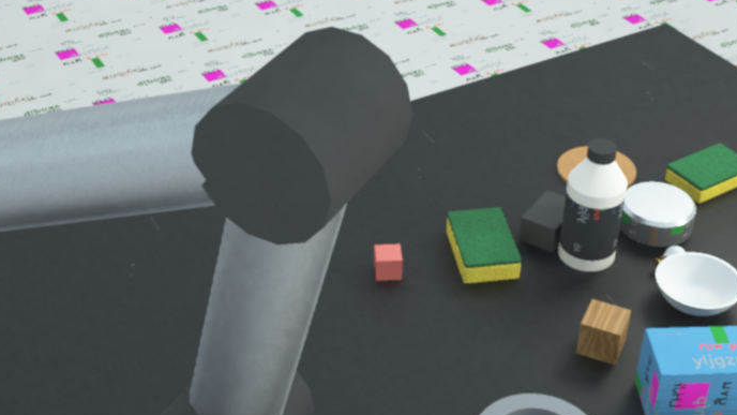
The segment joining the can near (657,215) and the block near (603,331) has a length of 21.4 cm.
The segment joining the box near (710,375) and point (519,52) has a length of 199.4 cm.
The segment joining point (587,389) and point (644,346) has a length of 7.2 cm.
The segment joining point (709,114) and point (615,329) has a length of 50.7 cm.
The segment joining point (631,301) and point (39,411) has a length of 60.7 cm.
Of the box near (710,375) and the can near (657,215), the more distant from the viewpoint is the can.
